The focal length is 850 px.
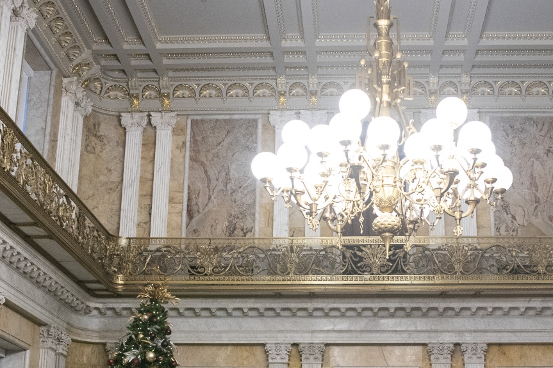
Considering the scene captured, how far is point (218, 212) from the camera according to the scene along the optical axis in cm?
1415

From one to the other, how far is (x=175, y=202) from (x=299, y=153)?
6.85 m

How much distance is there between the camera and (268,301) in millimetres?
13236

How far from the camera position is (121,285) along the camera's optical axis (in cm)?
1323

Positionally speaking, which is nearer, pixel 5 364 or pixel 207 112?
pixel 5 364

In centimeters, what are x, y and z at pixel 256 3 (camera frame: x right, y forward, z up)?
(-27, 1286, 263)

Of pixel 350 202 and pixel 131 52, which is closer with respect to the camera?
pixel 350 202

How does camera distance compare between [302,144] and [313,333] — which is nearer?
[302,144]

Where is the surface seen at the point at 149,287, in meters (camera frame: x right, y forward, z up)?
(-1.85, 12.64, -1.52)

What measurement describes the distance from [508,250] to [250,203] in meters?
4.23

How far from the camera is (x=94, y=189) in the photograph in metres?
14.3

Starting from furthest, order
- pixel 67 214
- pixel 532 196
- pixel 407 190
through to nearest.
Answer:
pixel 532 196, pixel 67 214, pixel 407 190

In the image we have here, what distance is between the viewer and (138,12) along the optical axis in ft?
42.7

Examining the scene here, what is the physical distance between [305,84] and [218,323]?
431 centimetres

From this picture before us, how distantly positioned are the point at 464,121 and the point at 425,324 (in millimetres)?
6231

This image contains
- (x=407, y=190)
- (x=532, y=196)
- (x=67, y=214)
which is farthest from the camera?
(x=532, y=196)

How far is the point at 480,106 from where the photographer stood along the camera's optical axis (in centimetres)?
1431

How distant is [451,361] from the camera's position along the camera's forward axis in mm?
12915

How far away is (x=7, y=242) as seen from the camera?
34.0ft

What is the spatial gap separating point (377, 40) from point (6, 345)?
6.70 metres

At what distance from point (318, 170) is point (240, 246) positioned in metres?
5.95

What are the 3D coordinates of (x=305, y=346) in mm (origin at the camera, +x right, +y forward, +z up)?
(452, 13138, -2534)

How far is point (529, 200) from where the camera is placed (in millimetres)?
13715
